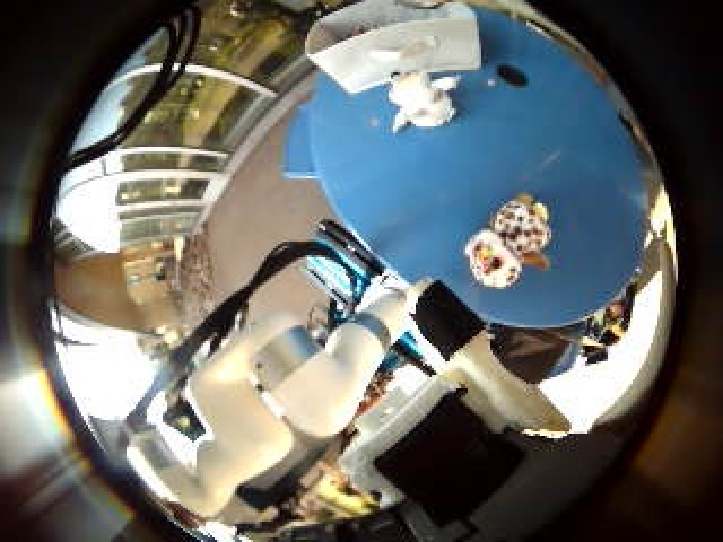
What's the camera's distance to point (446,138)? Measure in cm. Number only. 25.6
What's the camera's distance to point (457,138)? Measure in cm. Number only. 24.7
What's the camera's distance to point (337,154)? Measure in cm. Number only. 37.2
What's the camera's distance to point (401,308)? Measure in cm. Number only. 36.9
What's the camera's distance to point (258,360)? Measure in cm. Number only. 17.3
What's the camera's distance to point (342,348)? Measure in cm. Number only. 23.8
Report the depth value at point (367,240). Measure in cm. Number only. 37.5
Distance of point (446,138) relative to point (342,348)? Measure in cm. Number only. 40.9
